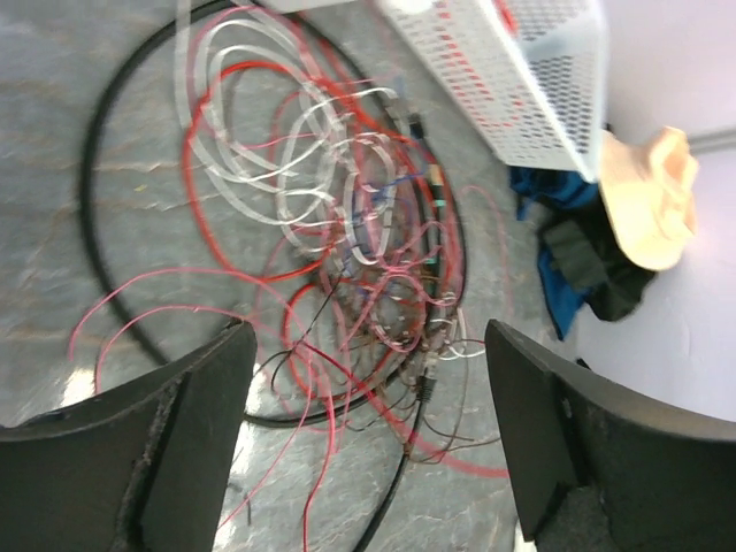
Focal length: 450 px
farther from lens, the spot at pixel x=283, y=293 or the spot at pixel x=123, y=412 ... the spot at pixel x=283, y=293
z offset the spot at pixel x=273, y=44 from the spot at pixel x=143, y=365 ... 7.3 cm
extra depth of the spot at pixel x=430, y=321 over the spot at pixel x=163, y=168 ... 17.5 cm
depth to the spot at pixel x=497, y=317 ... 56.3 cm
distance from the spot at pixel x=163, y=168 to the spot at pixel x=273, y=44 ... 12.7 cm
